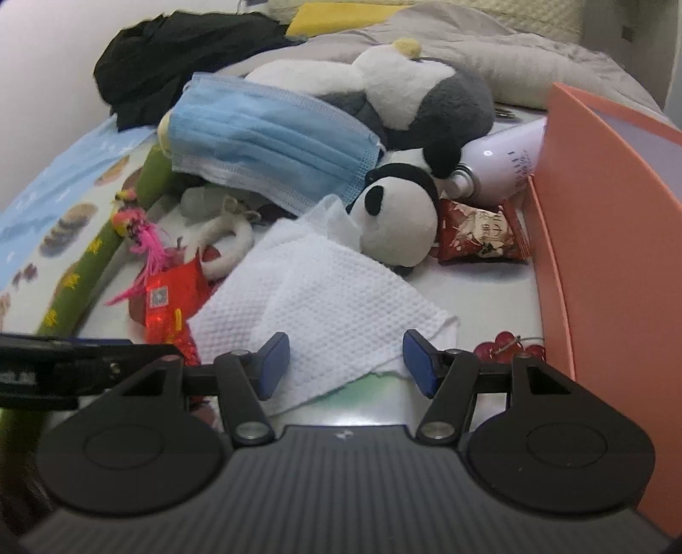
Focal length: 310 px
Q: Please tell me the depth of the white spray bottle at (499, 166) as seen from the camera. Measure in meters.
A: 0.222 meters.
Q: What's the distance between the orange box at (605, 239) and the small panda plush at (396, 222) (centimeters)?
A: 11.6 centimeters.
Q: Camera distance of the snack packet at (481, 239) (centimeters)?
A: 20.2 centimeters.
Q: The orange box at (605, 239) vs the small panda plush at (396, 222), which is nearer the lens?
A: The orange box.
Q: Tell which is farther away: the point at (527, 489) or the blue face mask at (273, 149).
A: The blue face mask at (273, 149).
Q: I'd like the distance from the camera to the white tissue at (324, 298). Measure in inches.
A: 7.2 inches.
